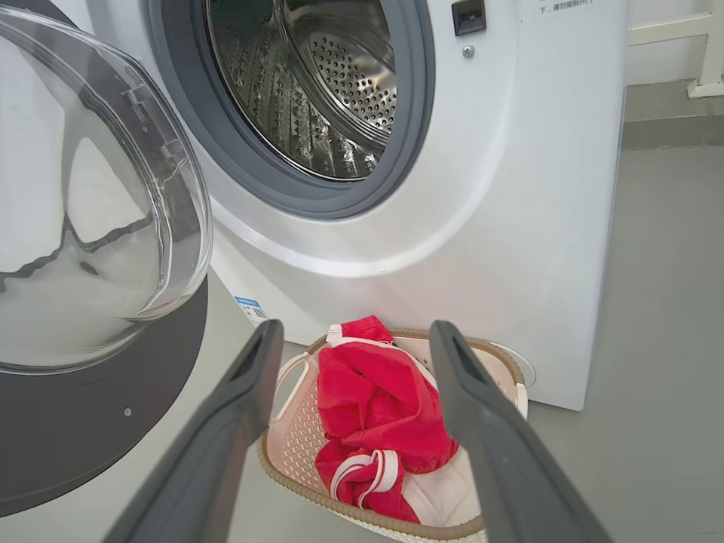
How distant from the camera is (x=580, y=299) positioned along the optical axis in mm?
368

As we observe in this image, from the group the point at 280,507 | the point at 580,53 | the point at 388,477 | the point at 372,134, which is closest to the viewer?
the point at 580,53

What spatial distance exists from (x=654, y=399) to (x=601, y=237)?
30.1cm

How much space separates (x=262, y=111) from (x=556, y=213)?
0.48 meters

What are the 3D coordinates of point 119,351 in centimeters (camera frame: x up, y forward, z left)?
(-7.6, 33.8, 23.1)

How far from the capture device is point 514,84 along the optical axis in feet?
0.93

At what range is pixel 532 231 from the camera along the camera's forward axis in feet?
1.14

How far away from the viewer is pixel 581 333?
392 mm

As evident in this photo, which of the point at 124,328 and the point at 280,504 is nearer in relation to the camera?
the point at 124,328

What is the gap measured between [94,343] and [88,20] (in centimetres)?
38.2

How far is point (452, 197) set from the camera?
0.38 m

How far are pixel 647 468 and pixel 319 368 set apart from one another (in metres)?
0.42

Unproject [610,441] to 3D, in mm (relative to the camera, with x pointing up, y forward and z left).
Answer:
(-209, 449, -306)

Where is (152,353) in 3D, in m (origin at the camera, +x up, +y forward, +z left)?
(-0.086, 0.381, 0.223)

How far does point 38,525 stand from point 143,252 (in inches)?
26.42

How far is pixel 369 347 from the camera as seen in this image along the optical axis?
480mm

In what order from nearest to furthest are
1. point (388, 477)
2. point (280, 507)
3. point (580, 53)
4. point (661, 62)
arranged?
1. point (580, 53)
2. point (388, 477)
3. point (280, 507)
4. point (661, 62)

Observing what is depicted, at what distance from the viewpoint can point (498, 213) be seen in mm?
351

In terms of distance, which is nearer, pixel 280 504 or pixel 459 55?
pixel 459 55

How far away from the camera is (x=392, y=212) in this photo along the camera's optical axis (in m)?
0.44

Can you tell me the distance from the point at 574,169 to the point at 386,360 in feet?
0.92

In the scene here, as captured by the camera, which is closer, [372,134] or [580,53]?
[580,53]

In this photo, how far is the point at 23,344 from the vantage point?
0.25m
